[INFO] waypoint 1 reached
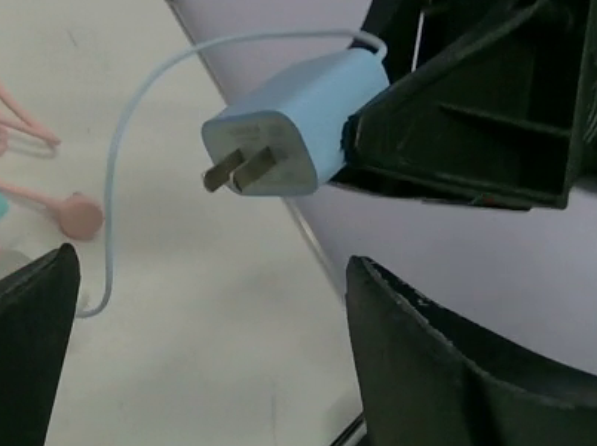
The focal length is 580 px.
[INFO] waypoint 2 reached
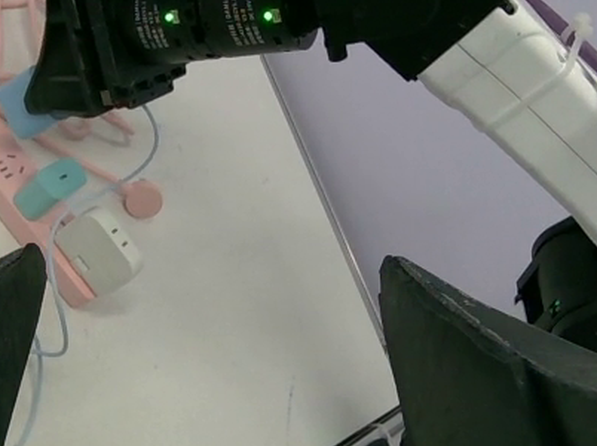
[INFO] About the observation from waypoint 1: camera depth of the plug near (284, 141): 15.8 centimeters
